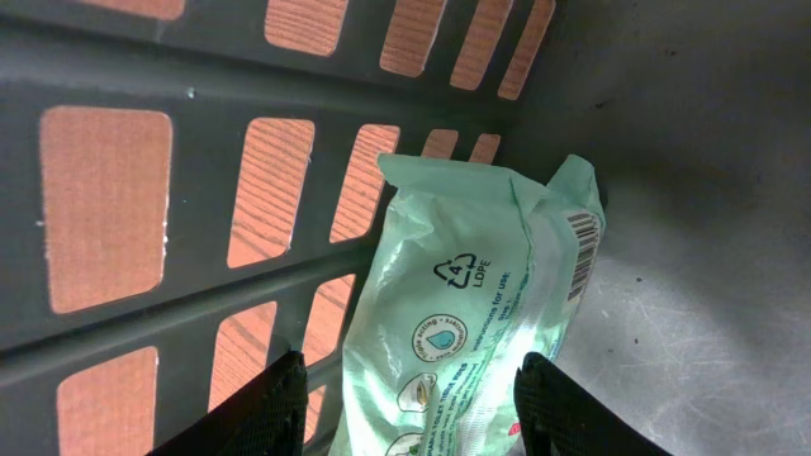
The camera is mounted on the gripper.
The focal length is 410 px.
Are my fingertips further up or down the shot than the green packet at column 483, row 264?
down
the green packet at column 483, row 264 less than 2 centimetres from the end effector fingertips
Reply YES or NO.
NO
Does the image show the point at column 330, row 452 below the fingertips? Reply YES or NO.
YES
